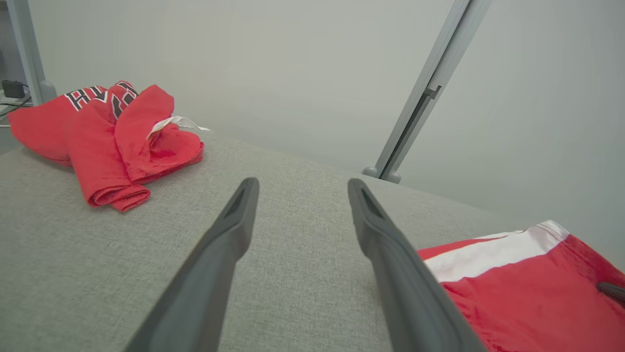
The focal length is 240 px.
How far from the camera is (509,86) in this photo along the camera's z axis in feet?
1.842

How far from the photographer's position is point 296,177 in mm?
334

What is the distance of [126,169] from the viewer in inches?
9.30

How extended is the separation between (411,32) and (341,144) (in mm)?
314

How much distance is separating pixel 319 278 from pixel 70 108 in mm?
407

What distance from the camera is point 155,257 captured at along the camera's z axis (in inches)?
7.49

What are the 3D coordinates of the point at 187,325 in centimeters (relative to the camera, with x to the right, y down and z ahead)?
(-2.7, 3.4, 5.0)

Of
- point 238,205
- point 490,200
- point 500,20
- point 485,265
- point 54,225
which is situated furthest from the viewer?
point 490,200

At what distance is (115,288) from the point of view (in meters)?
0.165

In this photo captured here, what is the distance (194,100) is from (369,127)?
0.479 m

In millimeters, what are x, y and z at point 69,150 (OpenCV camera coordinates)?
(-235, -18, 221)

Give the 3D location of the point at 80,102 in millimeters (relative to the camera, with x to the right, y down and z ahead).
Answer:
(-338, -98, 334)

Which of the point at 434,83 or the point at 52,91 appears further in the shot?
the point at 52,91

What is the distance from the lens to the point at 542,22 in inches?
19.16

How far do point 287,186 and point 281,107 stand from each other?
1.232 feet

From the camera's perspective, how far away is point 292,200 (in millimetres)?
290

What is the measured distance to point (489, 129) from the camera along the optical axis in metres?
0.619

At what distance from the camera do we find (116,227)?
0.668 feet

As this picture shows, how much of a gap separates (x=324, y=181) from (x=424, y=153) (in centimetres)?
45.1

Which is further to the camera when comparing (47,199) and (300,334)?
(47,199)

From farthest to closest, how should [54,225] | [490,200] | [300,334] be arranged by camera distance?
[490,200] > [54,225] > [300,334]

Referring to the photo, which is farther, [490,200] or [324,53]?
[490,200]

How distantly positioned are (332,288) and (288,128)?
0.512 m
